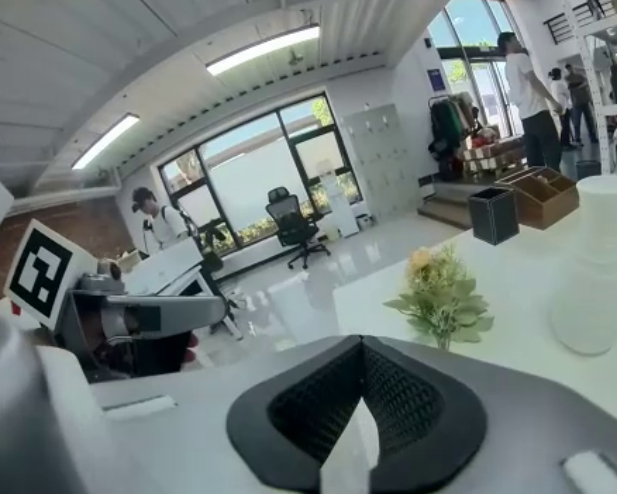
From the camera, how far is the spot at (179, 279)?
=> around 171.4 cm
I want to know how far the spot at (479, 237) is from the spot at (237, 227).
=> around 419.5 cm
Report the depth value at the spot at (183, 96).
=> around 250.6 cm
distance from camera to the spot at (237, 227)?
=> around 418.8 cm
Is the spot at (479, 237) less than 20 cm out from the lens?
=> no
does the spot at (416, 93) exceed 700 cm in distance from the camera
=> no
